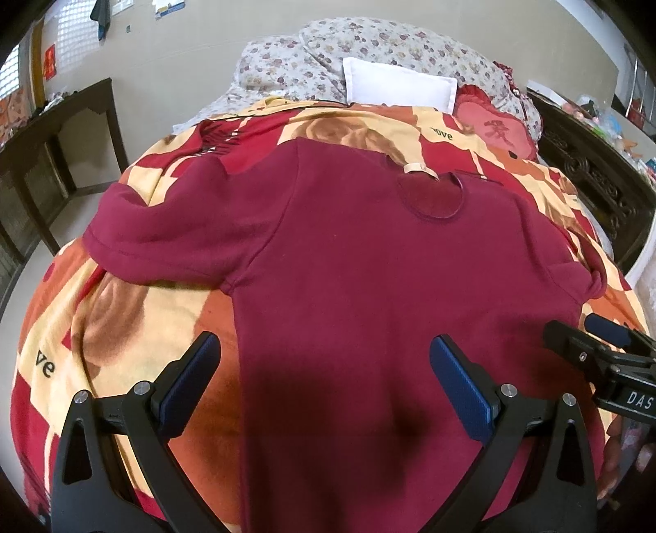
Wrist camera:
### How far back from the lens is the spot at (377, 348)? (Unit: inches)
Roughly 6.8in

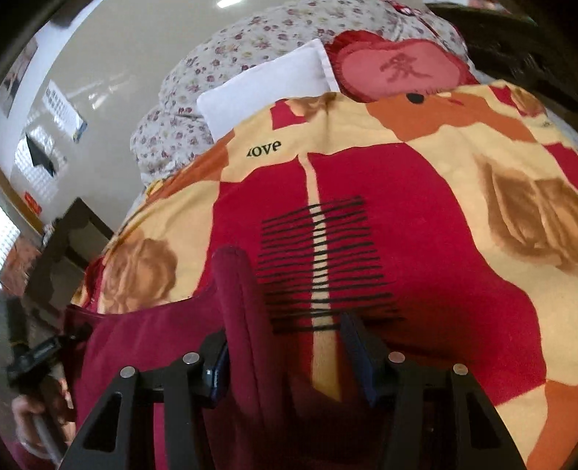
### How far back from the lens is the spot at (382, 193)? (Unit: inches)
Roughly 7.7in

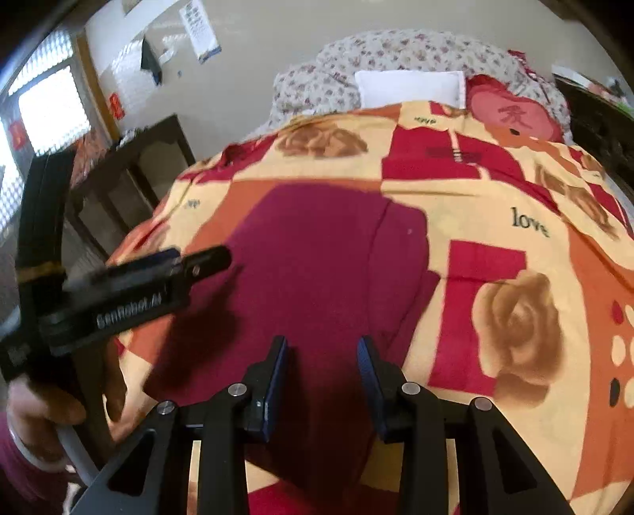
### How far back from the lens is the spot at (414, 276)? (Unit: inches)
Roughly 6.1in

